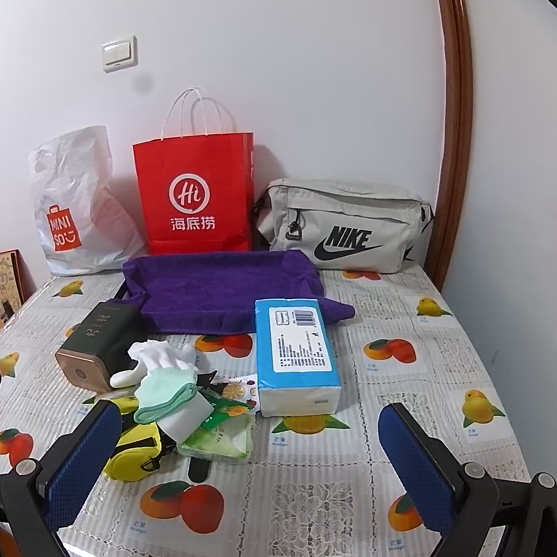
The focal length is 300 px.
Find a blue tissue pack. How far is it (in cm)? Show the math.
Location: (297, 371)
Endpoints: (256, 359), (332, 354)
Size in the image = √((332 - 256)² + (359 - 354)²) = 76 px
True size ≈ 8.7 cm
Distance from the camera = focal length · true size / size in the image = 300 · 8.7 / 76 = 34.3 cm
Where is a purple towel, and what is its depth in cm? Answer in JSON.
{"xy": [201, 293], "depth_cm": 54.3}
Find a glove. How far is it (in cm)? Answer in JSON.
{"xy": [152, 353], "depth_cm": 32.8}
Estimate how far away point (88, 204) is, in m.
0.51
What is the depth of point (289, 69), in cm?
50.2
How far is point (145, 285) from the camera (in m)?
0.57
